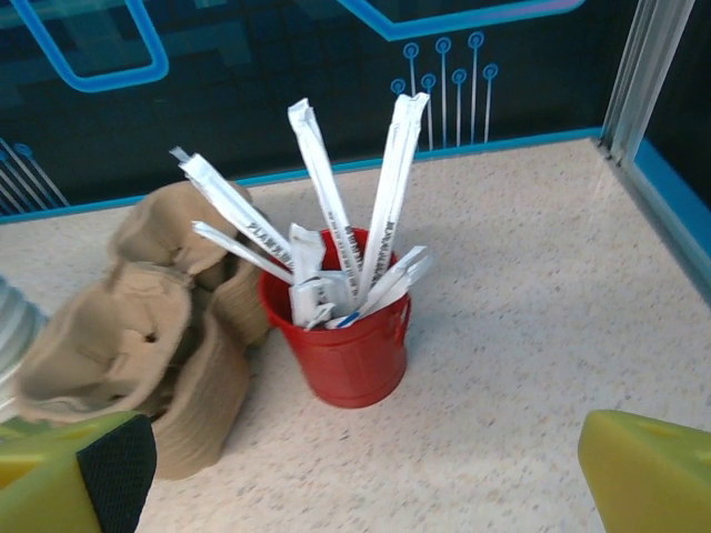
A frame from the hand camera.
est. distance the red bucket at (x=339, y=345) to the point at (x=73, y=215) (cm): 52.0
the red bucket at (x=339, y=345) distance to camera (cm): 28.3
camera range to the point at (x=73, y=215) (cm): 60.6
